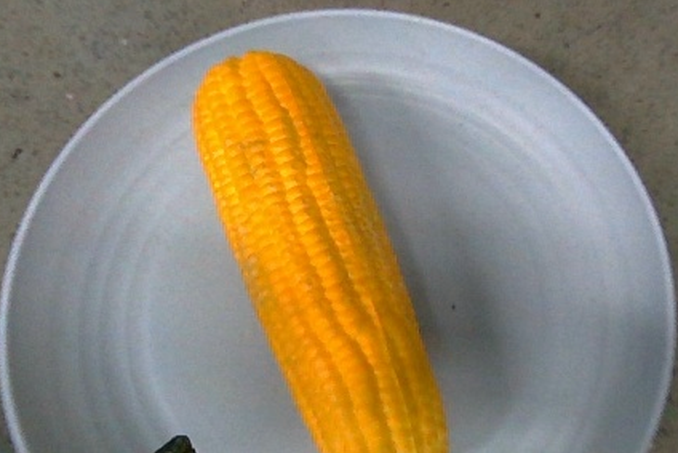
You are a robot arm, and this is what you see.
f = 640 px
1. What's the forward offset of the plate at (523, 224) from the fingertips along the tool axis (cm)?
It's 14.9 centimeters.
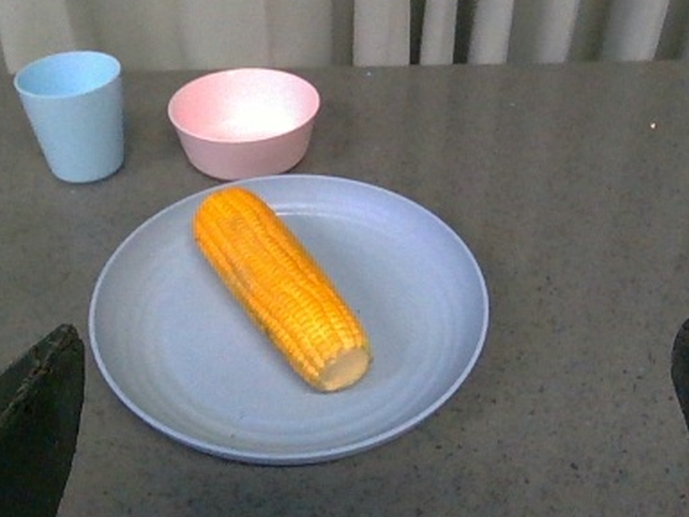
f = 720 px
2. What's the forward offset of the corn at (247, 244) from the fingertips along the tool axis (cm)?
It's 26.1 centimeters.
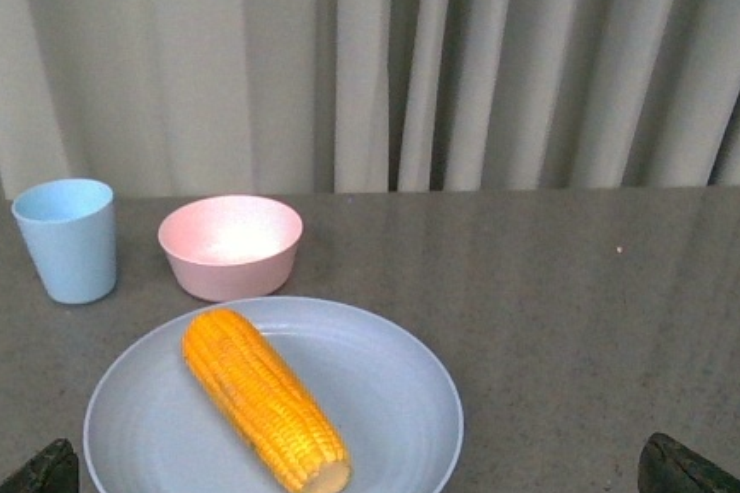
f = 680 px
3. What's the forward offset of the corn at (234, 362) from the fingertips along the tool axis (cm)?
It's 26.2 centimeters.
